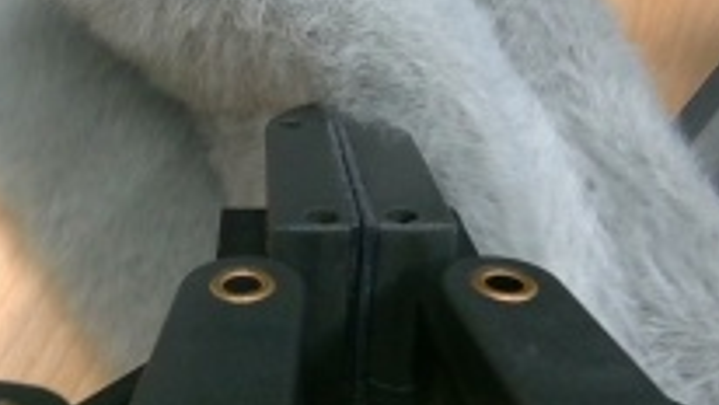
### What's the z-distance of pixel (710, 120) from the camera? Reply in plain English.
It's 14.0 cm away.

### quick q: pixel (476, 329) under 12 cm from the cam? Yes or no?
yes

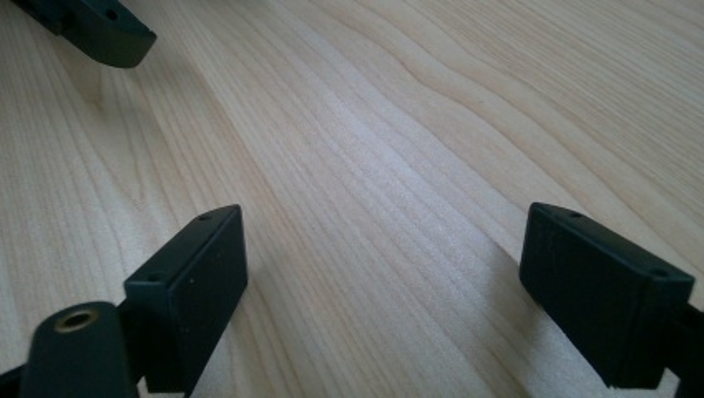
### What's the z-distance of pixel (513, 231) from the camera? Reply in plain English.
It's 11.1 cm away.

### quick q: pixel (646, 287) under 10 cm from the cam? Yes or no?
yes

